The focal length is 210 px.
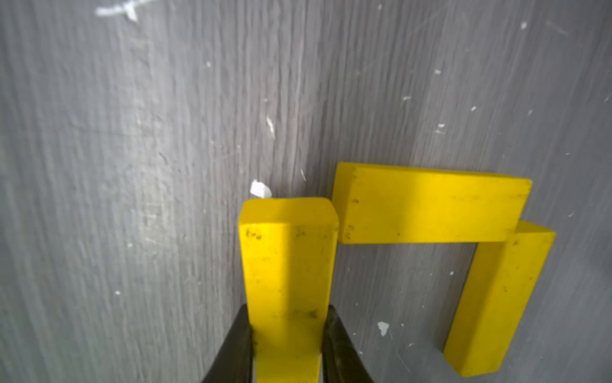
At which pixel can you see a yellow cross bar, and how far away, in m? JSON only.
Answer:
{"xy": [430, 205], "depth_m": 0.086}

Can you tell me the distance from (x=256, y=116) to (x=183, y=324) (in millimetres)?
91

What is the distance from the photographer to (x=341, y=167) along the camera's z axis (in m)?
0.09

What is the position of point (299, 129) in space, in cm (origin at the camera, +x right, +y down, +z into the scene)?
(0.1, -2.3, 8.4)

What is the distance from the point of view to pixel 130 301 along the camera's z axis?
0.292 ft

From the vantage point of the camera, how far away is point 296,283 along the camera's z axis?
0.07 metres

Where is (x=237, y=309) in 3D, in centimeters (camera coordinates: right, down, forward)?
(-2.8, 5.0, 10.0)

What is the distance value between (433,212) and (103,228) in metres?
0.13

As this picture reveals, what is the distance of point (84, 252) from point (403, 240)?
0.409 feet

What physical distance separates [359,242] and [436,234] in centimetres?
3.5

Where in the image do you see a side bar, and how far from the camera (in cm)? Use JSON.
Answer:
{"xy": [496, 298], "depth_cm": 11.3}

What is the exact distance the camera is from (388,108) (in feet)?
0.29

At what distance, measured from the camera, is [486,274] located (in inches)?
4.44

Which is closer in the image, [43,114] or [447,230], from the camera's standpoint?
[43,114]

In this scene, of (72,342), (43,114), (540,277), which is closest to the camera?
(43,114)

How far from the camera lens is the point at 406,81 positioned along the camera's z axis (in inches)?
3.42

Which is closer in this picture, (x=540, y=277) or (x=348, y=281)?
(x=348, y=281)

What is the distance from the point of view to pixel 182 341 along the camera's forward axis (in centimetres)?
9.9

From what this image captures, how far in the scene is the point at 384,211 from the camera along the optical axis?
8.3cm
